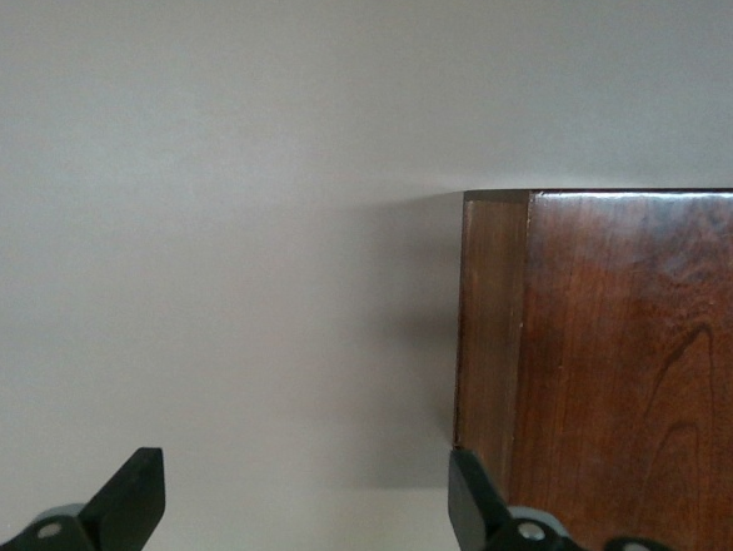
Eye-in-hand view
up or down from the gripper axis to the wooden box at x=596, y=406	down
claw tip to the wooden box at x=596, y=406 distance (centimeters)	35.7
